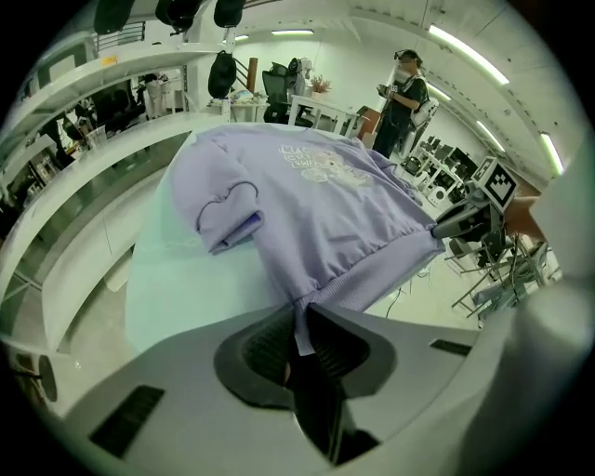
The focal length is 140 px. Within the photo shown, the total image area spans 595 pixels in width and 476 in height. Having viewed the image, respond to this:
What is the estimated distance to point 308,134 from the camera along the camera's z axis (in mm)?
400

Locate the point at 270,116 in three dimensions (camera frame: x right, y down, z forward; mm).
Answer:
(-337, -1456, 1355)

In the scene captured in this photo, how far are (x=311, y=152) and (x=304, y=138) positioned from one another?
114 millimetres

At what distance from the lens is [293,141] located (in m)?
0.342

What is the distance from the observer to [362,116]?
8.254ft

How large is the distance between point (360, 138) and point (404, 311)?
3.846 m

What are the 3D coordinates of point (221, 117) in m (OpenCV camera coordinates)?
(-0.461, -0.727, 0.627)

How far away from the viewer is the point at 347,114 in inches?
39.22

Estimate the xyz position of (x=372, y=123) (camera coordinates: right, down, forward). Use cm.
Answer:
(181.4, -280.9, 261.8)

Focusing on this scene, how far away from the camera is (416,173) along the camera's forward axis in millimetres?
2913

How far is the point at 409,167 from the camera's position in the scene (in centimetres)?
291.0

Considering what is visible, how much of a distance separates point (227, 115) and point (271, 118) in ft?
3.276

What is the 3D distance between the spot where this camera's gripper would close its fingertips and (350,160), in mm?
375

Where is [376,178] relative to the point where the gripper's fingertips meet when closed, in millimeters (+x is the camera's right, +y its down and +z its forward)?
(180, -196, 188)

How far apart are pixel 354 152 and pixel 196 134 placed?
0.462 m

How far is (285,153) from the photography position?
285mm

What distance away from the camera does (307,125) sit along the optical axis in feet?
4.912

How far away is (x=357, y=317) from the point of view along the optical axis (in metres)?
0.081

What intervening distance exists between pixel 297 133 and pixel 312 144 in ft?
0.302

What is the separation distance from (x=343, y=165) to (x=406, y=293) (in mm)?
1145
